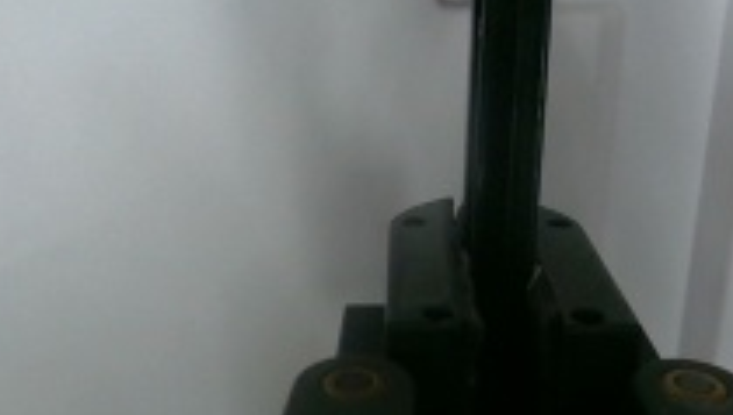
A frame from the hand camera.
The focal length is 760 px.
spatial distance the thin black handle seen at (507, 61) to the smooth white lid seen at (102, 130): 3.4 inches
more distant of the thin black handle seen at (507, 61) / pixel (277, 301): Pixel (277, 301)
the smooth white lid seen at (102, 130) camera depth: 5.5 inches
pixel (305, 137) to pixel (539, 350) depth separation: 2.7 inches
